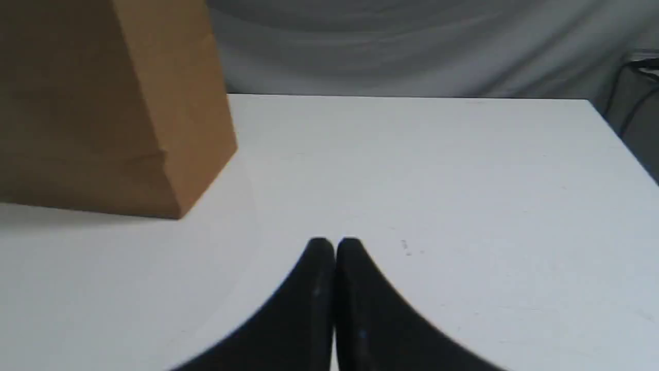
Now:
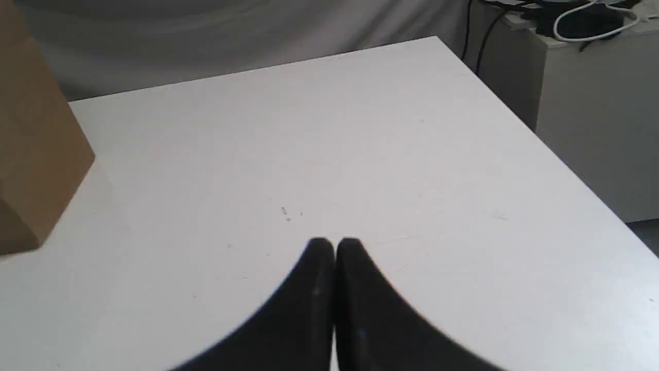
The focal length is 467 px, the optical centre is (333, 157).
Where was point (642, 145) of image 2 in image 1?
out of view
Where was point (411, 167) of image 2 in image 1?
[542, 232]
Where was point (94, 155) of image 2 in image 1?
[237, 147]
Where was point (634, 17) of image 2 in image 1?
out of view
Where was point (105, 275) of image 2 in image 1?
[232, 260]
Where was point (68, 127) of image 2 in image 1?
[223, 117]
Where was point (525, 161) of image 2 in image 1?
out of view
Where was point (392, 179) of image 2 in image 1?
[519, 240]
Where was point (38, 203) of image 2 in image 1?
[188, 179]
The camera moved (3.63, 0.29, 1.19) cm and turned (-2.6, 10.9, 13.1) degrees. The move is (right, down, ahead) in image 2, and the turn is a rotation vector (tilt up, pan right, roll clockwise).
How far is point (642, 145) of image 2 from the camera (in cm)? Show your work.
Match in image 1: out of view, so can't triangulate
Depth by eye ≈ 90.2 cm
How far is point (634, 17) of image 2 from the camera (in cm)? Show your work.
Match in image 1: out of view, so can't triangulate
Depth by eye ≈ 77.3 cm
